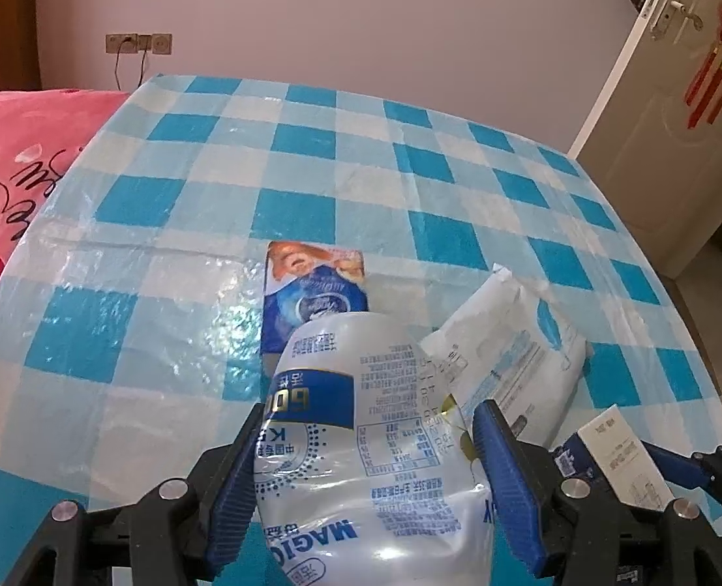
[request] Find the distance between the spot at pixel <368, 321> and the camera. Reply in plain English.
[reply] The distance between the lens and the spot at pixel <368, 321> is 112 millimetres.
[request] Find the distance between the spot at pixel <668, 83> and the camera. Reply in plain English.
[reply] The distance between the lens and the spot at pixel <668, 83> is 801 millimetres.
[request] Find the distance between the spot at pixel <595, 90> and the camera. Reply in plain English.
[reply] The distance between the lens and the spot at pixel <595, 90> is 1204 millimetres.
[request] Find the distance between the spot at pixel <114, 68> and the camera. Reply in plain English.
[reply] The distance between the lens and the spot at pixel <114, 68> is 1300 millimetres.
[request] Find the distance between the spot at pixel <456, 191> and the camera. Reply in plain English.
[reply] The distance between the lens and the spot at pixel <456, 191> is 348 millimetres.
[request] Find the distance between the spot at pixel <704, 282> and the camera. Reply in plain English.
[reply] The distance between the lens and the spot at pixel <704, 282> is 1717 millimetres.
